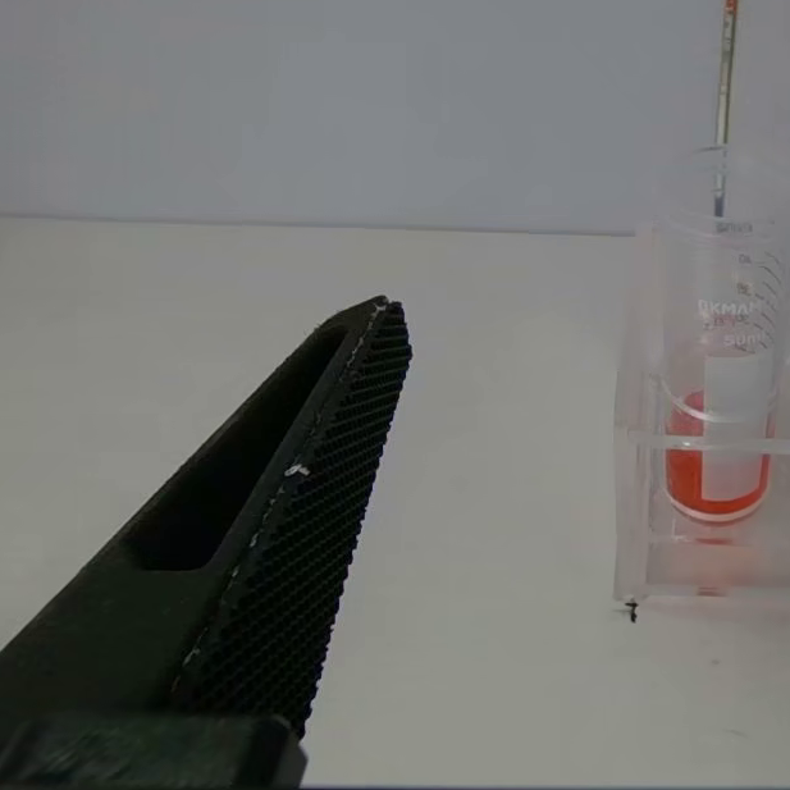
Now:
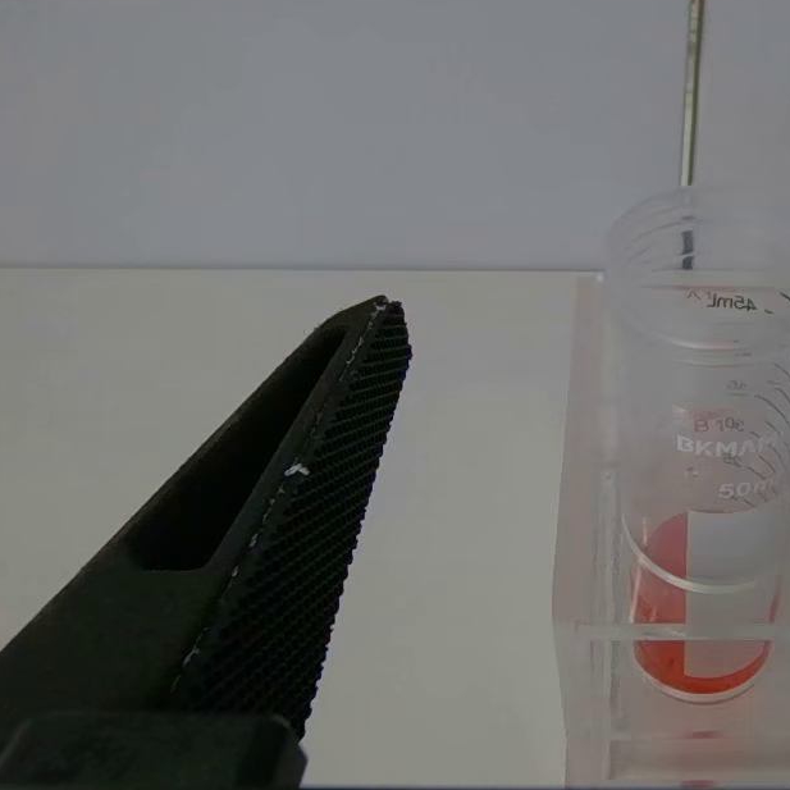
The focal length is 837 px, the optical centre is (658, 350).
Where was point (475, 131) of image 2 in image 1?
[550, 117]
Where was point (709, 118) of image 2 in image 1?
[739, 110]
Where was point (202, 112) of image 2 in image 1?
[338, 98]
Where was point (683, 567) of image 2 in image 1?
[701, 402]
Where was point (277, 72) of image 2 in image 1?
[398, 68]
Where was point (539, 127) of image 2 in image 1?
[602, 115]
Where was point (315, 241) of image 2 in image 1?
[417, 206]
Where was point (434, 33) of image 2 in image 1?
[523, 39]
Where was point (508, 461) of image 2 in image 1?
[571, 377]
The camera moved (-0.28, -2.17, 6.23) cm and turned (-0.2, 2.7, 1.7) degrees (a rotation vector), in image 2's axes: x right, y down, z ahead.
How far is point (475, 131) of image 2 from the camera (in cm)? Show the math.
Same point in image 1: (550, 117)
Lens distortion: small
Corrected for the turn = (550, 117) rotated by (0.2, -2.7, -1.7) degrees = (503, 116)
Shift in x = 503 - 475 = 28 px
Pixels from centre = 503 - 658 = -155 px
Depth = (focal length * move right - pixels from centre * move ahead) / shift = (837 * (-0.28) - (-155) * 6.23) / 28 = (-234.36 - (-965.65)) / 28 = 731.29 / 28 = 26.1 cm
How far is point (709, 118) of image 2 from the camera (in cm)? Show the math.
Same point in image 1: (739, 110)
Lens distortion: small
Corrected for the turn = (739, 110) rotated by (0.2, -2.7, -1.7) degrees = (692, 106)
Shift in x = 692 - 709 = -17 px
Pixels from centre = 692 - 658 = 34 px
Depth = (focal length * move right - pixels from centre * move ahead) / shift = (837 * (-0.28) - 34 * 6.23) / (-17) = (-234.36 - 211.82) / (-17) = -446.18 / (-17) = 26.2 cm
